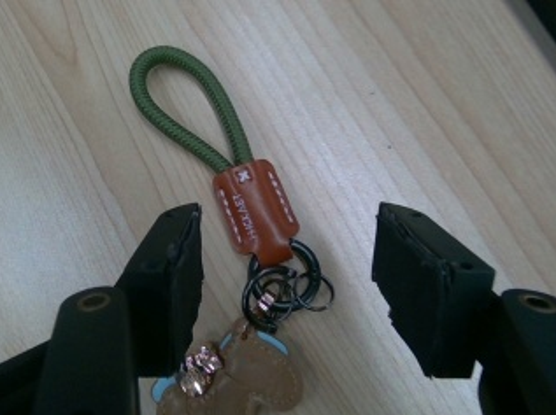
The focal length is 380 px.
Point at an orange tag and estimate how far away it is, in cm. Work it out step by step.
Location: (249, 191)
Endpoints: (237, 167), (278, 262)
Size in pixels = √((278 - 237)² + (262 - 167)²) = 103 px
True size ≈ 3.9 cm
Depth = focal length · true size / size in pixels = 380 · 3.9 / 103 = 14.4 cm
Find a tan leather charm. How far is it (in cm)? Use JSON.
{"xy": [256, 380], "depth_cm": 13.8}
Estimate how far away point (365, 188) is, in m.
0.152
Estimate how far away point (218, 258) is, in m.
0.152
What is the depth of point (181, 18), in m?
0.169
